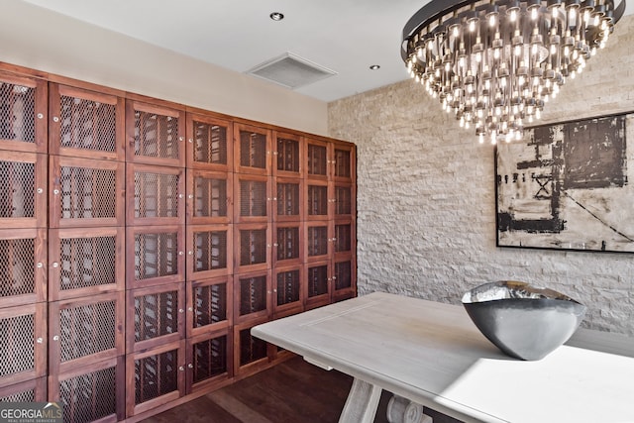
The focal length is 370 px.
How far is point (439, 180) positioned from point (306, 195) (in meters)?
1.28

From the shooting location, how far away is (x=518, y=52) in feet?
4.96

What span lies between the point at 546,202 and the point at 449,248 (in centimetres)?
89

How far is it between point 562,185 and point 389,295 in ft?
5.16

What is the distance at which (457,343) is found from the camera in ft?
5.65

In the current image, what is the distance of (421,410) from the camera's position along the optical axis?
2135 millimetres

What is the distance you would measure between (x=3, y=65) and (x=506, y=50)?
2.55m

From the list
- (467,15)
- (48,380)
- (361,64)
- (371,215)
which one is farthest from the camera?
(371,215)

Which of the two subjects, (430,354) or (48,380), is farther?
(48,380)

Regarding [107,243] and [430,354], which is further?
[107,243]

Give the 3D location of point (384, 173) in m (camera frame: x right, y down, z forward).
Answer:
(0.73, -0.40, 3.94)

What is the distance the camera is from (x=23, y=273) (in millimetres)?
2018

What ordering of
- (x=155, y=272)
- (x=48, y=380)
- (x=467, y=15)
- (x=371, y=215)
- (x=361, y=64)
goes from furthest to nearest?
1. (x=371, y=215)
2. (x=361, y=64)
3. (x=155, y=272)
4. (x=48, y=380)
5. (x=467, y=15)

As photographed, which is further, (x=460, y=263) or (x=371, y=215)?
(x=371, y=215)

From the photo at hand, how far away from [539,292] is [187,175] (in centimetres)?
236

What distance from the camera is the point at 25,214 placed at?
202 centimetres

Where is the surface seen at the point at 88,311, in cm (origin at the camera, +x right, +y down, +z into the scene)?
(-140, 61, 225)

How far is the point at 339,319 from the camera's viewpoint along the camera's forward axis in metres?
2.12

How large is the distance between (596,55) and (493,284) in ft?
6.38

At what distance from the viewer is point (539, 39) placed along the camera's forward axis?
148 centimetres

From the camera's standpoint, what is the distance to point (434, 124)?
3531 millimetres

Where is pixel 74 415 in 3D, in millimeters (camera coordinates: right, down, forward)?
(-1451, 1223, 2193)

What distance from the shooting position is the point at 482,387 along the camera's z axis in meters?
1.31
